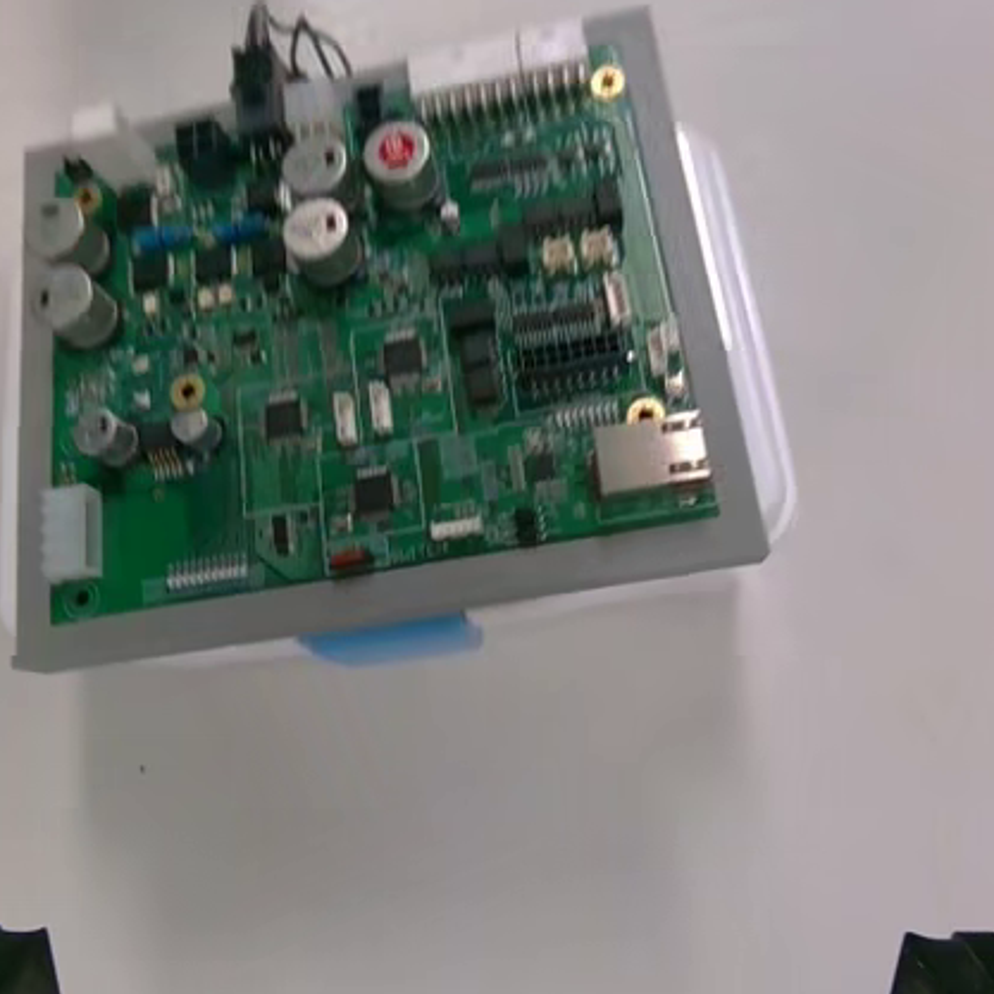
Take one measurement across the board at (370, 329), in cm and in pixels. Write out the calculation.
True size ≈ 16.9 cm
Edges: (52, 378), (665, 284)
Size in pixels = √((665 - 52)² + (378 - 284)²) = 620 px
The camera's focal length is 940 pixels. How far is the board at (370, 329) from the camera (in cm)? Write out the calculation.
Depth = focal length · true size / size in pixels = 940 · 16.9 / 620 = 25.6 cm
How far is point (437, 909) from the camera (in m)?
0.347
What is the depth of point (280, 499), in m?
0.240
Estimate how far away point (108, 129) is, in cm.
25.1
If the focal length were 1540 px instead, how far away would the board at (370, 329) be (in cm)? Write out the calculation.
Depth = focal length · true size / size in pixels = 1540 · 16.9 / 620 = 42.0 cm
